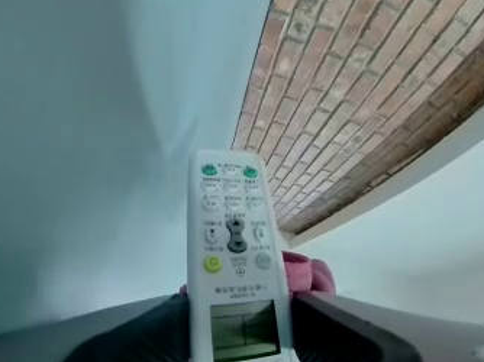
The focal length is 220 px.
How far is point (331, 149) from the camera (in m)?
0.815
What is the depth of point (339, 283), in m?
1.635
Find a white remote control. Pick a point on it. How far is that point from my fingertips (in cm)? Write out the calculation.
Where the fingertips would meet: at (254, 287), depth ≈ 11.0 cm
White remote control: at (242, 352), depth ≈ 7.7 cm
Ahead = object depth − fingertip depth = 7.7 − 11.0 = -3.3 cm
Right of the fingertips ≈ -0.7 cm
Down from the fingertips ≈ 1.4 cm
Straight-line distance = √(ahead² + right² + down²) = √((-3.3)² + (-0.7)² + 1.4²) = 3.7 cm
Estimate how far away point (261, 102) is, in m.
0.699
